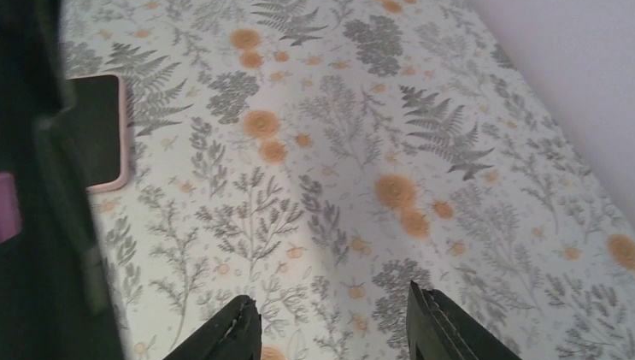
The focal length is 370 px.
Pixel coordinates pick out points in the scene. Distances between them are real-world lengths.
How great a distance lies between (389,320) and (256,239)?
0.479ft

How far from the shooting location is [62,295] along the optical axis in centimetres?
8.9

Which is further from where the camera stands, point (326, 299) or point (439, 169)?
point (439, 169)

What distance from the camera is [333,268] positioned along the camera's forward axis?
352 millimetres

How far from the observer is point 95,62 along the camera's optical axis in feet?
1.490

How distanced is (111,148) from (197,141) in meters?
0.084

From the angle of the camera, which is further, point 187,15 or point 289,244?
point 187,15

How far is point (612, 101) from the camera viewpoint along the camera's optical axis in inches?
16.29

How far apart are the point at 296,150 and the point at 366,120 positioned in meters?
0.097

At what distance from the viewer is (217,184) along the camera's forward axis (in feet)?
1.268

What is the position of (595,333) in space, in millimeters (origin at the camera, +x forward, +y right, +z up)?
(342, 271, -150)

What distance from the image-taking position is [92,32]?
47.8 cm

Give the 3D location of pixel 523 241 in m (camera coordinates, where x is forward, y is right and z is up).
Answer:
(0.386, 0.223, -0.067)

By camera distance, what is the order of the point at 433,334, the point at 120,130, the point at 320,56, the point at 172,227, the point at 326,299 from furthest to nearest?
the point at 320,56 > the point at 120,130 > the point at 172,227 > the point at 326,299 > the point at 433,334

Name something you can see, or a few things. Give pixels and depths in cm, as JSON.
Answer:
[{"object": "case", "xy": [100, 135], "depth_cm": 39.0}]

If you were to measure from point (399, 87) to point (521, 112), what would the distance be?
17.1cm

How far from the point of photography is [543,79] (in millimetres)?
499

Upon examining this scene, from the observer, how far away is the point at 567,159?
44.9 cm
